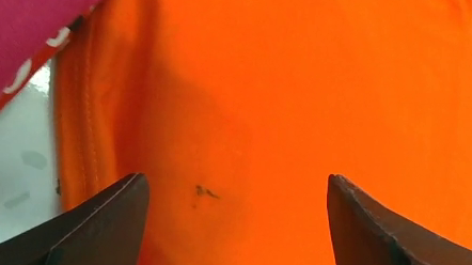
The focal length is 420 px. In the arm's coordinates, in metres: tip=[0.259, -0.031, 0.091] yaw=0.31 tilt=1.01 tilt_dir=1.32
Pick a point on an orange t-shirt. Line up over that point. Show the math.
Orange t-shirt: at (286, 43)
Spot straight below the gripper: (144, 158)
Error right in the image ≈ 0.104 m
Error up in the image ≈ 0.064 m
Image right, in the arm's axes = (cos(yaw), sin(yaw)) = (cos(0.31), sin(0.31)) = (0.952, 0.305)
Image up, in the arm's axes = (-sin(yaw), cos(yaw)) = (-0.305, 0.952)
Move = error right × image right + error up × image up = 0.104 × (0.952, 0.305) + 0.064 × (-0.305, 0.952) = (0.079, 0.093) m
New position = tip + move = (0.259, -0.031) + (0.079, 0.093) = (0.338, 0.062) m
Length of the move = √(0.079² + 0.093²) = 0.122 m
Lined up already (within 0.02 m)? 0.122 ≥ 0.02, so no
